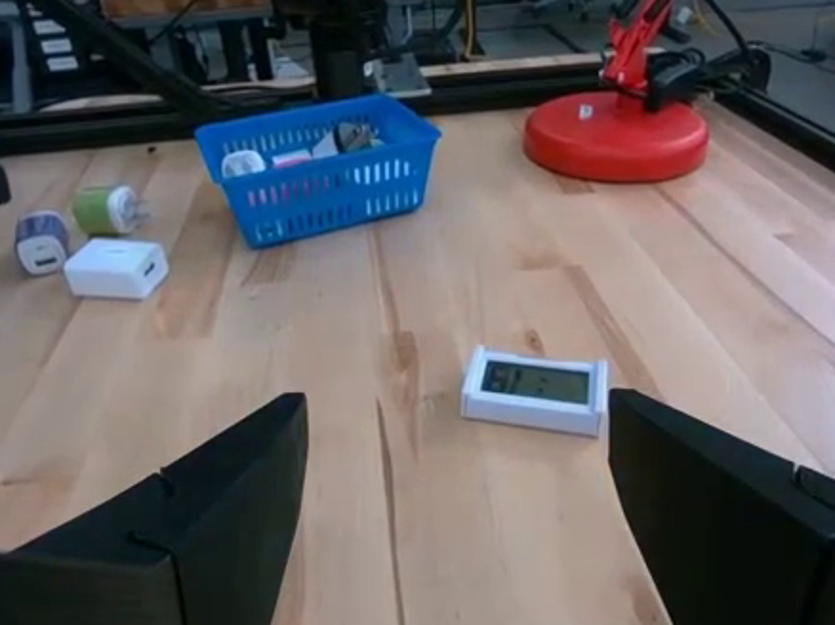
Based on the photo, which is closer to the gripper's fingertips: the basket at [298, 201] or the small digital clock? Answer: the small digital clock
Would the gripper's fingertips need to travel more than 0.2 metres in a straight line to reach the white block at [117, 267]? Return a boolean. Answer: true
